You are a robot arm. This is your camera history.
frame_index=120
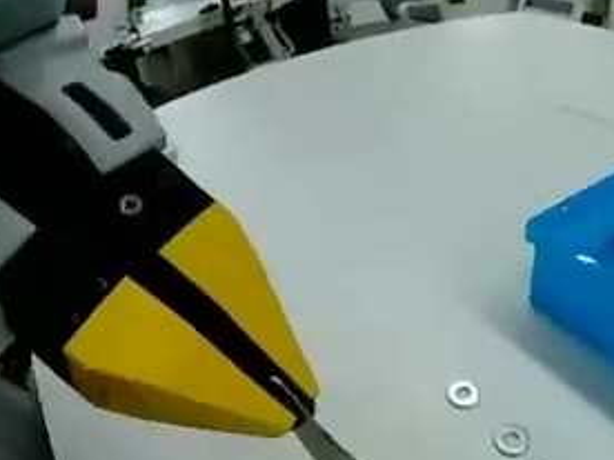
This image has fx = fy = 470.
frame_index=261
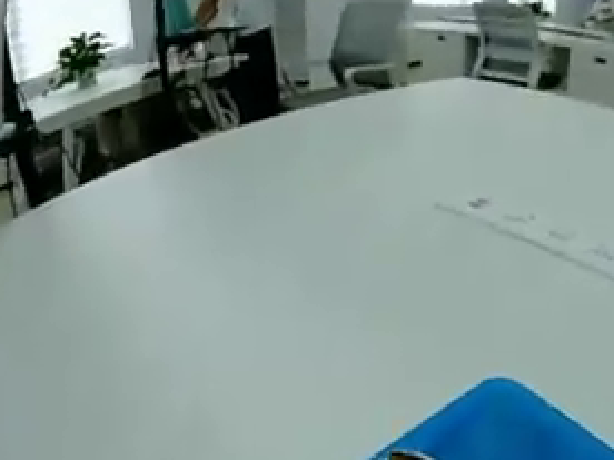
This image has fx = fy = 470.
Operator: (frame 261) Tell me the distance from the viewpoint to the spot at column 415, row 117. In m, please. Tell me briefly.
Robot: 0.703 m or so.
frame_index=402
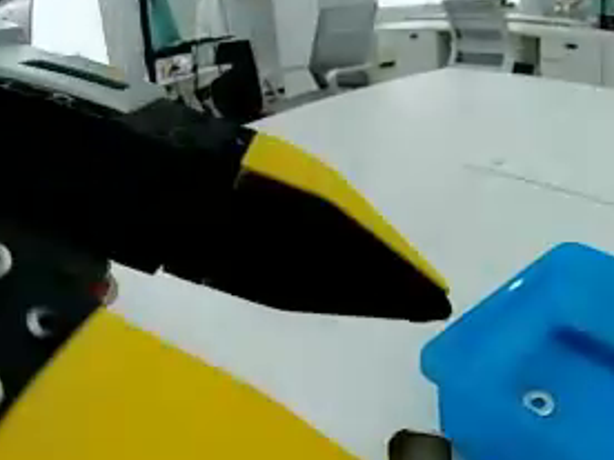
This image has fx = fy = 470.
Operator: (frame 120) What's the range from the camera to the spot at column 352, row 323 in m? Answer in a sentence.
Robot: I'd estimate 0.257 m.
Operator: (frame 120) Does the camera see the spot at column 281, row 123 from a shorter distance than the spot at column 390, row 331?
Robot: no
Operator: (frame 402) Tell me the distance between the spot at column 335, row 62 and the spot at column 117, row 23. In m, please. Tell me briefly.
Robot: Around 2.615 m.
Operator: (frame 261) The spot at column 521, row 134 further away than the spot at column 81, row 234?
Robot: yes
